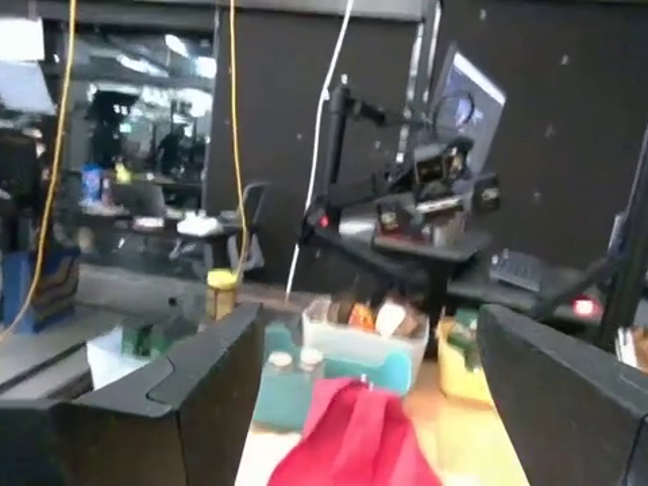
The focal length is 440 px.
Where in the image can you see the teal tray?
(344,371)

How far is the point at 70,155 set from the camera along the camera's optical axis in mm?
3748

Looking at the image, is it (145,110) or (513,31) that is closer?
(513,31)

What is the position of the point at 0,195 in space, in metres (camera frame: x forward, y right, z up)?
(2.160, -1.622, 0.240)

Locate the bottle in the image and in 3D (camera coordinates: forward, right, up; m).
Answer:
(220, 293), at (0.726, -0.172, -0.085)

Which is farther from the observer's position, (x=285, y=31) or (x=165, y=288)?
(x=165, y=288)

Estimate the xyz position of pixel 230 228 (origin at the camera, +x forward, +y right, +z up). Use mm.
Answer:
(2393, -515, 77)

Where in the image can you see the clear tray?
[365, 320]

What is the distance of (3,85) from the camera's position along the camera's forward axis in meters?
3.311

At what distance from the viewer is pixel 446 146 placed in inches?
26.66

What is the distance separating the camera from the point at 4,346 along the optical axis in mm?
2406

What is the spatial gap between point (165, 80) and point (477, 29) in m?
2.423

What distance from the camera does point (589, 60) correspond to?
2912 mm

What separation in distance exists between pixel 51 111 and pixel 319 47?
216.1cm

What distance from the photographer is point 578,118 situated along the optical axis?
9.761 feet

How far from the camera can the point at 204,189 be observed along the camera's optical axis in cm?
341.5

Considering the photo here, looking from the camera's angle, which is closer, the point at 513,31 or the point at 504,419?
the point at 504,419

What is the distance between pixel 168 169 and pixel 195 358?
390.2cm

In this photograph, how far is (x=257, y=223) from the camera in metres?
3.336

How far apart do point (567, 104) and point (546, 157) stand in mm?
371
